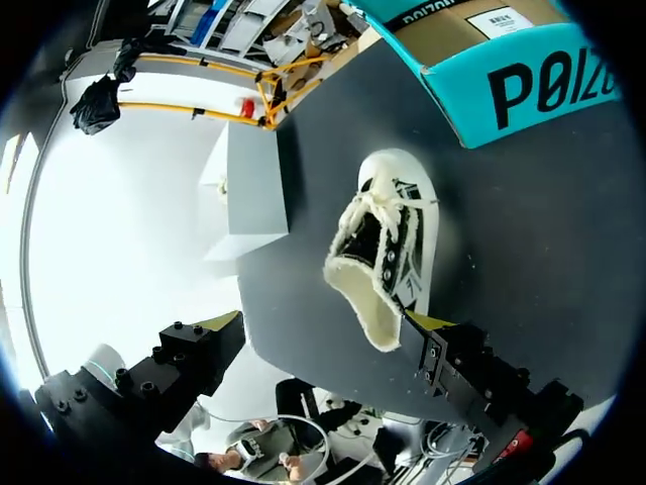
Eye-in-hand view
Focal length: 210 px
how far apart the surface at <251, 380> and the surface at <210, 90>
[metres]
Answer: Approximately 2.698 meters.
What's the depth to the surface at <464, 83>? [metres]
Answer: 0.095 meters, roughly.
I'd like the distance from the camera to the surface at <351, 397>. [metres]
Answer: Estimated at 0.348 meters.
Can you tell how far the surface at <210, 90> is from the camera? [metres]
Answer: Somewhere near 1.516 meters.
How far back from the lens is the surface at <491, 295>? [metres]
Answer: The surface at <491, 295> sits about 0.186 meters away.
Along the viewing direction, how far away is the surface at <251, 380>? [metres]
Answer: It's about 1.390 meters away.
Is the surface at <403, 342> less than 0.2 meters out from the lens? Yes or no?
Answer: yes
